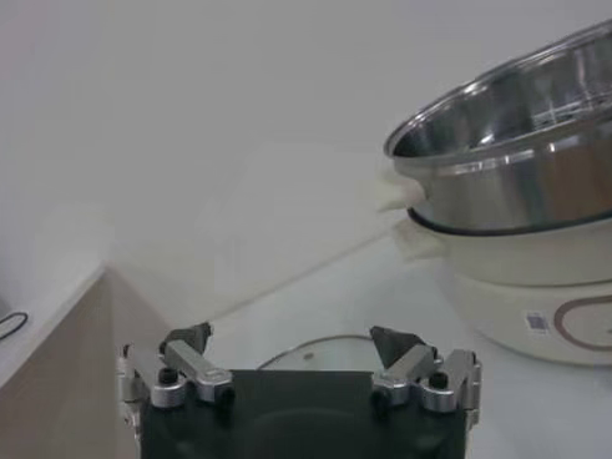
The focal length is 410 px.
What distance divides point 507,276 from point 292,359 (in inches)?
12.63

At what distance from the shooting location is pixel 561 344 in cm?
37.5

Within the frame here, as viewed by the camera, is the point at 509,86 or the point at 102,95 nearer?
the point at 509,86

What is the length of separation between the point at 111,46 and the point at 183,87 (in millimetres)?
131

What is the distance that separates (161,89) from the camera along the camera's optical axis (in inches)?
26.39

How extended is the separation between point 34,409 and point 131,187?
1.799ft

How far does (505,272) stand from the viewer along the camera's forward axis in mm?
365

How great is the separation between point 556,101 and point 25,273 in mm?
893

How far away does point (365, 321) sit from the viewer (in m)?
0.582

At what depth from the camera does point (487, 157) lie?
0.314 metres

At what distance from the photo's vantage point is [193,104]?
681 millimetres

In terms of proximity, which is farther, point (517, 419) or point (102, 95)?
point (102, 95)

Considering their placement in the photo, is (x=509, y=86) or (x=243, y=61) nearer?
(x=509, y=86)

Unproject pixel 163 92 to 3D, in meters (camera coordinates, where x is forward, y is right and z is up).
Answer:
(0.672, -0.239, 0.228)

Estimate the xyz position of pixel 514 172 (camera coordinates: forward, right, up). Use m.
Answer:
(0.307, 0.148, 0.041)

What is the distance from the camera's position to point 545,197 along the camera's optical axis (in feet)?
1.000

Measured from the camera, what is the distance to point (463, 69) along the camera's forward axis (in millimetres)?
706
